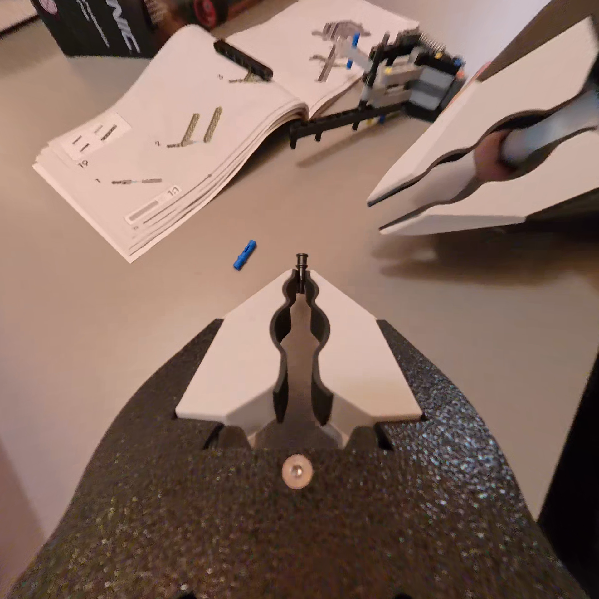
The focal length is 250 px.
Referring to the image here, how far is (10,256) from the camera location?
17.2 centimetres

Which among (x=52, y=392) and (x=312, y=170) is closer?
(x=52, y=392)

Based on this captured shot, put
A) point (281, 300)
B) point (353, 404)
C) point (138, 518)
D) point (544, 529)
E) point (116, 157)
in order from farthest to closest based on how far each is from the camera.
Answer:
point (116, 157), point (544, 529), point (281, 300), point (353, 404), point (138, 518)

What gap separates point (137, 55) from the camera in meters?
0.24

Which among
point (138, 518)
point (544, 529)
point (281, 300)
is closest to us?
point (138, 518)

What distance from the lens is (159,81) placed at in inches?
8.44

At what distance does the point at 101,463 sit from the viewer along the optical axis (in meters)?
0.06

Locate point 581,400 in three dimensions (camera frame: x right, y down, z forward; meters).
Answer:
(0.176, 0.063, 0.157)

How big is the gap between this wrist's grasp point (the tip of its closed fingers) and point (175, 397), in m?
0.10

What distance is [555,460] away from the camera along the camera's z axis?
142 mm

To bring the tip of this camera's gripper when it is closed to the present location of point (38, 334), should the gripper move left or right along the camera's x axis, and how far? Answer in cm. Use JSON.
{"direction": "left", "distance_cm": 16.1}

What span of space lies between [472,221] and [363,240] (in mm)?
74

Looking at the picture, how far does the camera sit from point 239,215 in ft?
0.62

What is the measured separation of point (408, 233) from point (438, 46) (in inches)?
7.75

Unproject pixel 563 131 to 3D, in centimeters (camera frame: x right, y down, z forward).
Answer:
(13.4, -8.5, 12.7)

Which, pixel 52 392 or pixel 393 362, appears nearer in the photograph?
pixel 393 362

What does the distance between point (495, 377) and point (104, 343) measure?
0.24m

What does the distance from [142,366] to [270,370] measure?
0.12 m

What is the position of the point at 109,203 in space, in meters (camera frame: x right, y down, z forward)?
(-0.142, -0.072, 0.188)

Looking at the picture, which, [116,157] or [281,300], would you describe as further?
[116,157]

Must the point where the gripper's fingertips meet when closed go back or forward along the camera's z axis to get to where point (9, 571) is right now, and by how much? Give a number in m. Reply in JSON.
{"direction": "back", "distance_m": 0.034}

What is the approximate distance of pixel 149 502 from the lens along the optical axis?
4.6 centimetres

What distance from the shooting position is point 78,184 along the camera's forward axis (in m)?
0.19

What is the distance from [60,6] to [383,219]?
1.066 feet

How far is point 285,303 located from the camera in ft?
0.35

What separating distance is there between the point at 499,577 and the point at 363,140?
0.848ft

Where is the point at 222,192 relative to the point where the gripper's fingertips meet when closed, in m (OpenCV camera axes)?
(-0.060, -0.069, 0.044)
